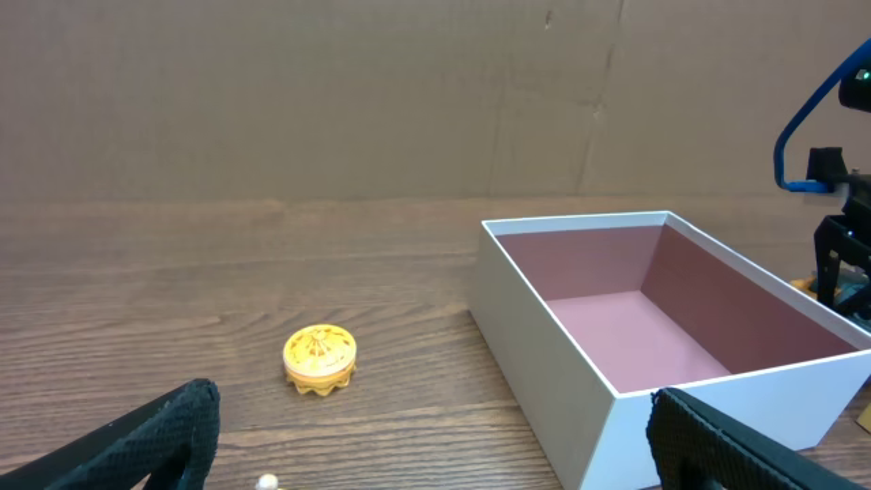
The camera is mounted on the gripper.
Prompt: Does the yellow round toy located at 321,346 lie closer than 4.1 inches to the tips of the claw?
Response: no

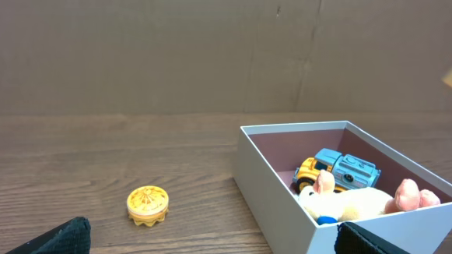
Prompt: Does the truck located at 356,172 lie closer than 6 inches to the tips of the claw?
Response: no

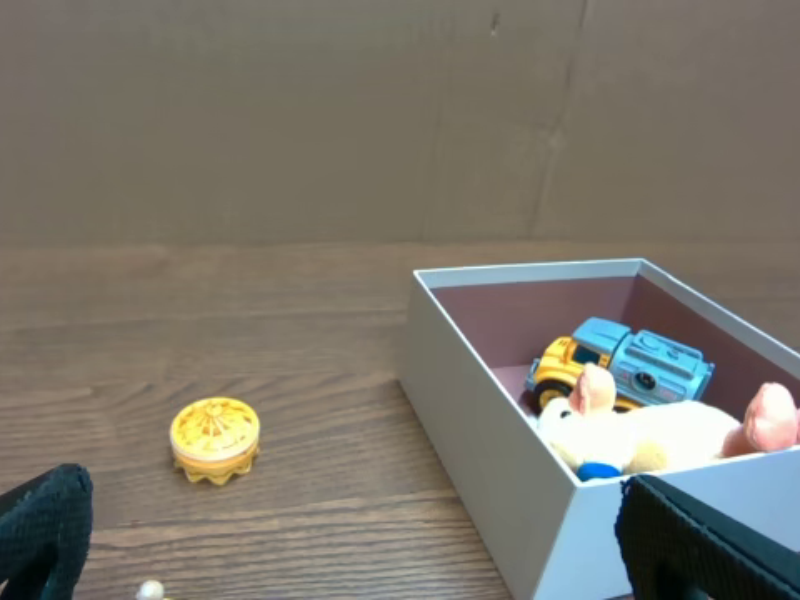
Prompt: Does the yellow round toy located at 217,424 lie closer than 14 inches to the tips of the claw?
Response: yes

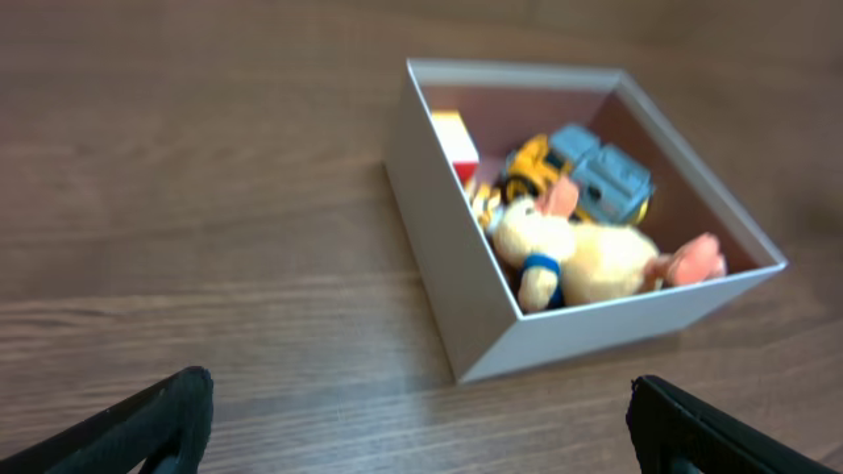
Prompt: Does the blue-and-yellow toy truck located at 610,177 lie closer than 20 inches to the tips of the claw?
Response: yes

